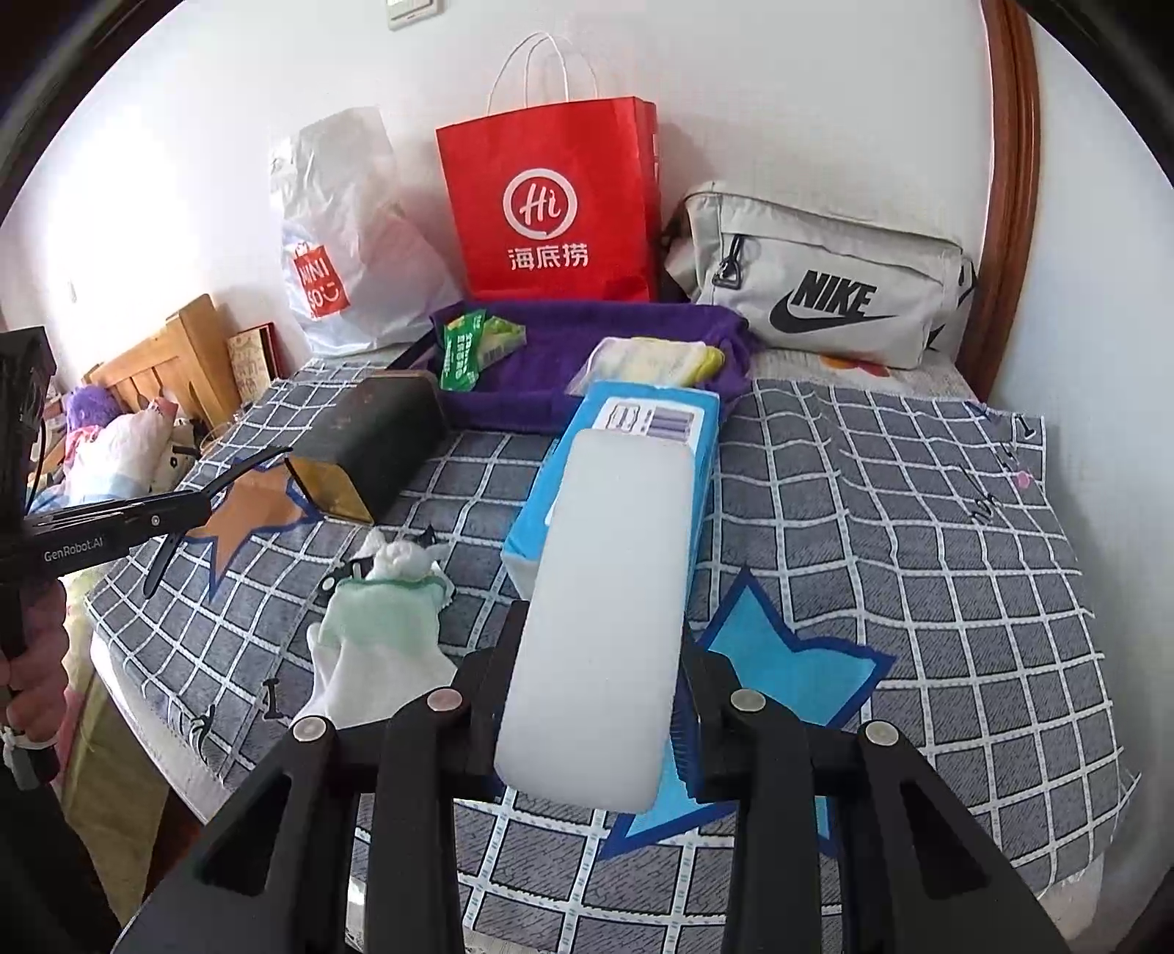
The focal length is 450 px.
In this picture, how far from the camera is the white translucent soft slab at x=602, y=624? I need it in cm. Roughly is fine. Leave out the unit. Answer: 8
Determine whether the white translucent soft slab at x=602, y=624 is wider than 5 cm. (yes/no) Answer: no
